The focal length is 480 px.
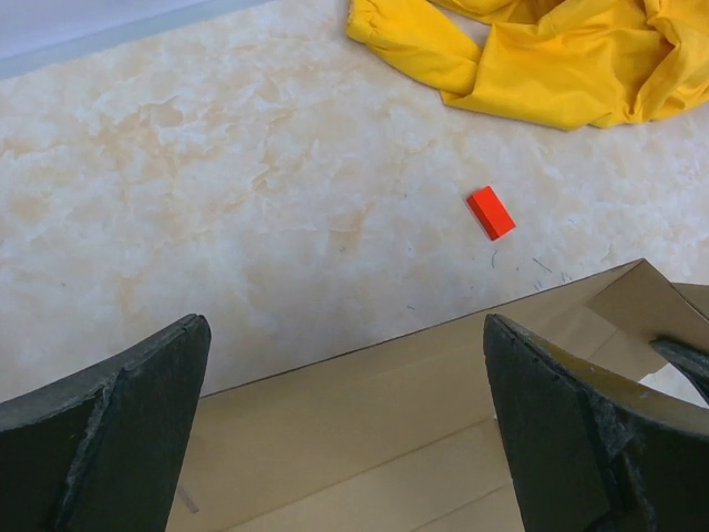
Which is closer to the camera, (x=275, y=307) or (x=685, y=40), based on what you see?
(x=275, y=307)

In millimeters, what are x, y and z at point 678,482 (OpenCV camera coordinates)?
(41, 28, 61)

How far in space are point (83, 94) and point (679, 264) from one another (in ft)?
2.079

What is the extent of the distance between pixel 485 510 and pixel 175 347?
38.9 centimetres

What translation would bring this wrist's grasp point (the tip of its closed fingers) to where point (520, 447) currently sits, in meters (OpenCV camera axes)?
(0.043, 0.025, -0.033)

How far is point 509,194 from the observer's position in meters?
0.502

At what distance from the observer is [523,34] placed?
0.521m

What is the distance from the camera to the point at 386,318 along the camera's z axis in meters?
0.434

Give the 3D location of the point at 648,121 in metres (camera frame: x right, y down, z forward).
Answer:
(0.355, -0.175, 0.580)

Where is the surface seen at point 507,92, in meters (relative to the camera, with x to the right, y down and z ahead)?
(0.157, -0.177, 0.491)

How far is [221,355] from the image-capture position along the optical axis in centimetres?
39.0

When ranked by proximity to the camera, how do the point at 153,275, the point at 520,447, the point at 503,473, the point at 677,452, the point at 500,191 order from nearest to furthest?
the point at 677,452, the point at 520,447, the point at 153,275, the point at 503,473, the point at 500,191

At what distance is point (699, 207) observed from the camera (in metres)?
0.568

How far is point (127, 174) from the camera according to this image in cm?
40.5

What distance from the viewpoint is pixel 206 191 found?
1.376 ft

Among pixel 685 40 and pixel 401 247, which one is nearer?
pixel 401 247

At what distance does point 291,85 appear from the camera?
46.6 cm

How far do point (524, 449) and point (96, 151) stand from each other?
1.362 ft

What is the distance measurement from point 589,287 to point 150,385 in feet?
0.694

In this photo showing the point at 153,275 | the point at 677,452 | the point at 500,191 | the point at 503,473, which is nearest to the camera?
the point at 677,452

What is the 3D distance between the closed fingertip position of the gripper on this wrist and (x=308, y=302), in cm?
27.3

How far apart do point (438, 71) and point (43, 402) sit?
0.489 metres

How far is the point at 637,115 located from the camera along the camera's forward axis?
1.810ft

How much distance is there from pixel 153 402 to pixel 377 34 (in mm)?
453

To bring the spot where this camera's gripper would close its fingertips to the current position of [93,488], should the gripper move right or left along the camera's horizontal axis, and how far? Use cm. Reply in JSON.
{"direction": "left", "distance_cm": 4.2}

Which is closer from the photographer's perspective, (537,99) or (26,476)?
(26,476)

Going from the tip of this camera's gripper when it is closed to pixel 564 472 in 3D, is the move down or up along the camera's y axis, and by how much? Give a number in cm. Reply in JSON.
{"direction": "down", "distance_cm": 2.1}
